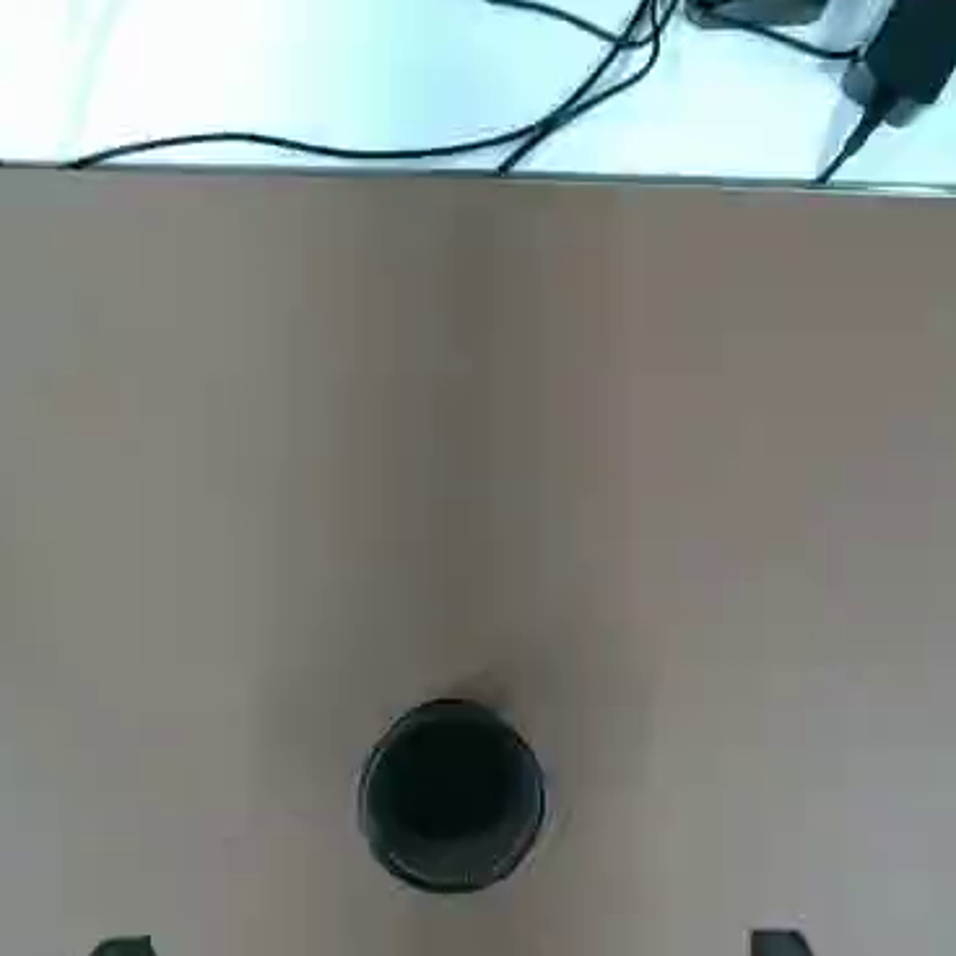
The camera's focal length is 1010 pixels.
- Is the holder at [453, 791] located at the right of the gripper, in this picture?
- Nope.
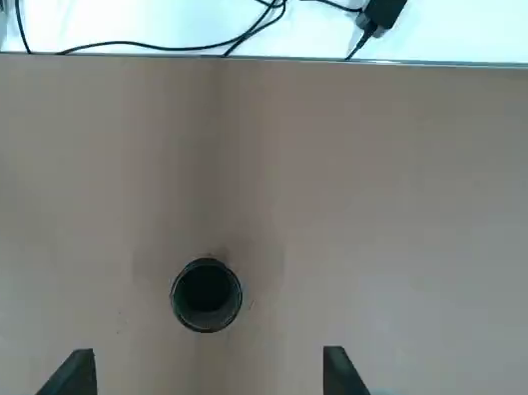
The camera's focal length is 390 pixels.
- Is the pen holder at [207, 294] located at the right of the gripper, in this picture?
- Nope.
